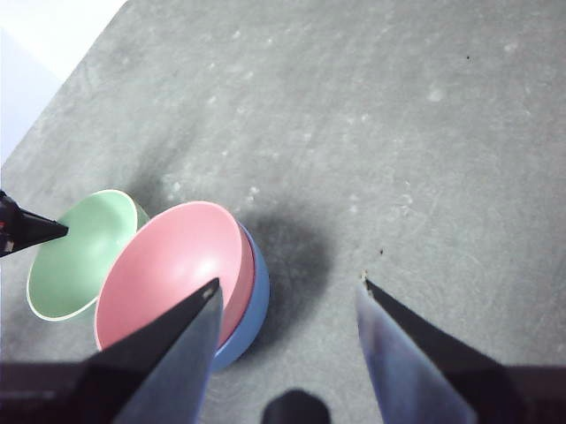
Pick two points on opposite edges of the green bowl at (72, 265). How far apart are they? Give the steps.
True size ≈ 14.8 cm
Edges: (40, 316), (121, 192)
Size in the image = √((121 − 40)² + (316 − 192)²) = 148 px
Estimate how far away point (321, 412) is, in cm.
31.6
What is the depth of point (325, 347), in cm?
33.8
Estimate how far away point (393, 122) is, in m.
0.42
